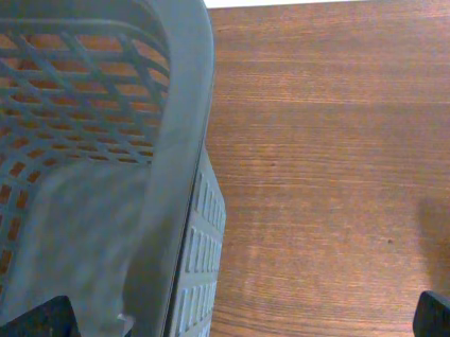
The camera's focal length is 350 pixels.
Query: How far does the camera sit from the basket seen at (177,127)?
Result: 4.9 inches
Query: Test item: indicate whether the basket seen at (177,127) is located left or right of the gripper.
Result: left
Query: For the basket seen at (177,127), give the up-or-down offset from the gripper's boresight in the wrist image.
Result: up 1.5 inches
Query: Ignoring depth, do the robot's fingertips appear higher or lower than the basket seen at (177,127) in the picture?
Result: lower
